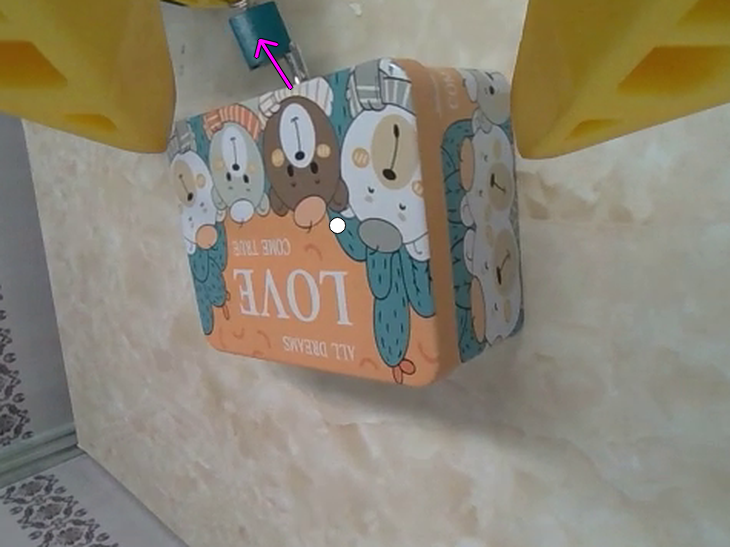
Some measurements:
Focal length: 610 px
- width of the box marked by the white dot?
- 12.7 cm
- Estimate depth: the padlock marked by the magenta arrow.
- 30.7 cm
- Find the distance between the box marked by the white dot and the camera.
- 25.9 cm
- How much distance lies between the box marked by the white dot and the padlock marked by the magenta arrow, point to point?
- 12.1 cm
